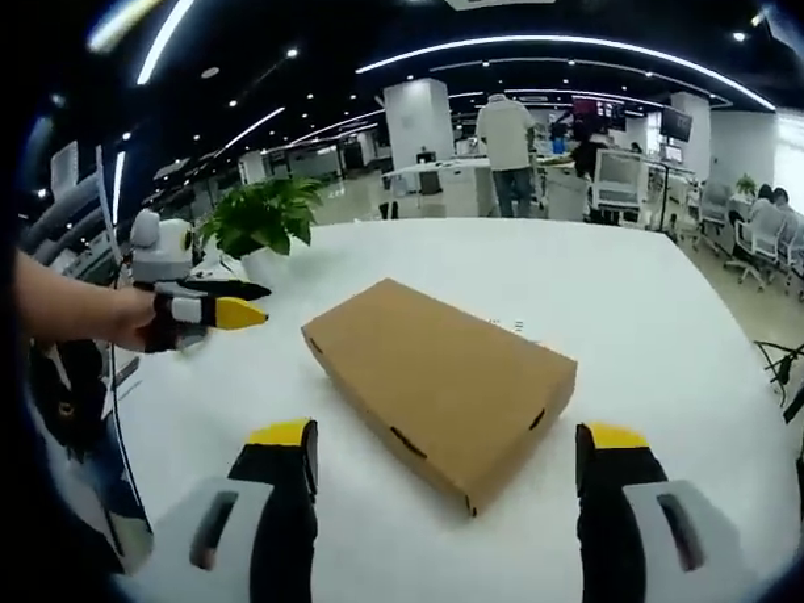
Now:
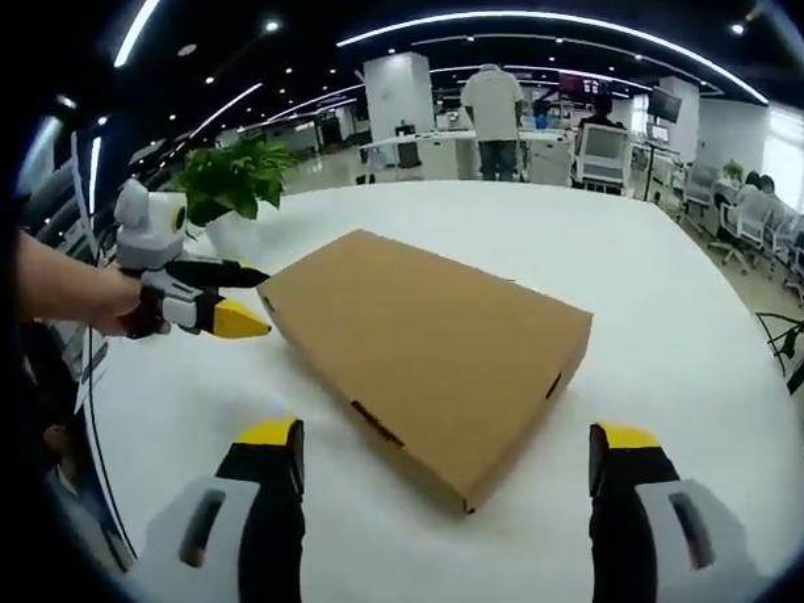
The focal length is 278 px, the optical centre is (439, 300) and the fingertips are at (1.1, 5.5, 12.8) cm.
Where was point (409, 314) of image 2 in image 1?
[428, 360]
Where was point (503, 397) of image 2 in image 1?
[497, 424]
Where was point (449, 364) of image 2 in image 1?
[458, 399]
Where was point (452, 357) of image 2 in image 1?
[461, 395]
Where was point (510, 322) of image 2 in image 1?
[506, 368]
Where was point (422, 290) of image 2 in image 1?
[439, 340]
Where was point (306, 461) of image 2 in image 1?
[320, 462]
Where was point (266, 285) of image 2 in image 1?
[310, 326]
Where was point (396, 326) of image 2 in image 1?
[418, 369]
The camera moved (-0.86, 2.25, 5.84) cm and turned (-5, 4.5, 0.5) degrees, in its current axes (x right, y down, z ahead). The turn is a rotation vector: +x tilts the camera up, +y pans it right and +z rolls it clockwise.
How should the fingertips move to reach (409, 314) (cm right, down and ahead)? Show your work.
Match in image 1: (428, 360)
Lens distortion: small
With the camera's turn undone = (428, 360) rotated by (5, -4.5, -0.5) degrees = (407, 335)
Parallax in y = 335 - 314 = 21 px
Pixels from centre = 335 - 300 = 35 px
Depth = (focal length * move down - pixels from centre * move ahead) / parallax = (278 * 2.25 - 35 * 5.84) / 21 = (625.5 - 204.4) / 21 = 421.1 / 21 = 20.1 cm
Right of the camera = (x - centre x) * depth / focal length = (409 - 439) * 20.1 / 278 = -2.2 cm
Down from the camera = (y - centre y) * depth / focal length = (314 - 300) * 20.1 / 278 = 1.0 cm
Offset = (right, down, depth) - fingertips = (-2.2, 1.0, 20.1) - (1.1, 5.5, 12.8) = (-3.3, -4.5, 7.3) cm
Between the fingers? no
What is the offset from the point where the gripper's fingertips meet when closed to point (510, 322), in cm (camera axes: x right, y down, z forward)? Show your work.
Match in image 1: (506, 368)
Lens distortion: small
With the camera's turn undone = (506, 368) rotated by (5, -4.5, -0.5) degrees = (483, 341)
Parallax in x = 483 - 510 = -27 px
Pixels from centre = 483 - 439 = 44 px
Depth = (focal length * move right - pixels from centre * move ahead) / parallax = (278 * (-0.86) - 44 * 5.84) / (-27) = (-239.08 - 256.96) / (-27) = -496.04 / (-27) = 18.4 cm
Right of the camera = (x - centre x) * depth / focal length = (510 - 439) * 18.4 / 278 = 4.7 cm
Down from the camera = (y - centre y) * depth / focal length = (322 - 300) * 18.4 / 278 = 1.5 cm
Offset = (right, down, depth) - fingertips = (4.7, 1.5, 18.4) - (1.1, 5.5, 12.8) = (3.6, -4.0, 5.6) cm
Between the fingers? no
